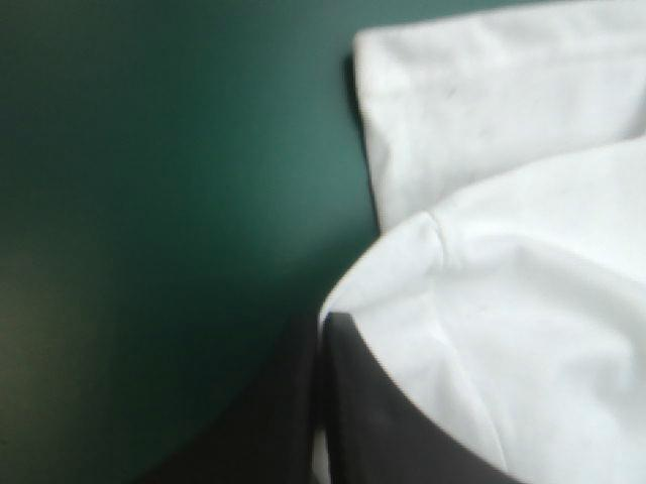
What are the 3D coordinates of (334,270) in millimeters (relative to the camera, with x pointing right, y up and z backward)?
(5, -19, -172)

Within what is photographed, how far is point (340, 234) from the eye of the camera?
0.575ft

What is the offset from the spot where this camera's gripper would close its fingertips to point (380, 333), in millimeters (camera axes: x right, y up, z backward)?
(18, -6, -41)

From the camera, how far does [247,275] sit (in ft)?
0.549

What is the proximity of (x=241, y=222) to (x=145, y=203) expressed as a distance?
1.24 inches

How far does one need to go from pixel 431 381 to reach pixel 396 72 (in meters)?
0.106

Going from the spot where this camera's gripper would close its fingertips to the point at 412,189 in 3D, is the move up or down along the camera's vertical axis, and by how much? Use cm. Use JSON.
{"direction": "up", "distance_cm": 4.1}

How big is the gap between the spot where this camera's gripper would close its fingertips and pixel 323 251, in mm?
57

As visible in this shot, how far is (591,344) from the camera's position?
175mm

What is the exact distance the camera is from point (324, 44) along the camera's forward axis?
0.594 ft

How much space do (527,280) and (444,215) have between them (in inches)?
1.46

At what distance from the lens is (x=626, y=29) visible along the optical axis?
191 mm

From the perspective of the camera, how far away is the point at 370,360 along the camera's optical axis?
0.304ft

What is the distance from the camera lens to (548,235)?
176 millimetres

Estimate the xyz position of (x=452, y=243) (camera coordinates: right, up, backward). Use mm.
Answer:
(44, -9, -165)

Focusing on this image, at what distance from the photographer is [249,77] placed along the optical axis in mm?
174

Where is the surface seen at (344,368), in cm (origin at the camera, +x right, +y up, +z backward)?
(0.5, -2.7, -8.9)

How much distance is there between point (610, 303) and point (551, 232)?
3.1 cm

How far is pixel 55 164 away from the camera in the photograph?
16.1 centimetres

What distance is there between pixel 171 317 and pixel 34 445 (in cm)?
5.5

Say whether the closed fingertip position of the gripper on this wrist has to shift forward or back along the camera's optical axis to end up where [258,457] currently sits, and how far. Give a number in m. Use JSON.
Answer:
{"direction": "back", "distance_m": 0.057}

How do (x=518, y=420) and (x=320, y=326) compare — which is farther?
(x=518, y=420)

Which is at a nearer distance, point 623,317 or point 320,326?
point 320,326

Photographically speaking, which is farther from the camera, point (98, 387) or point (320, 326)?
point (98, 387)

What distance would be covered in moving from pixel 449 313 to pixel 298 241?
2.23 inches
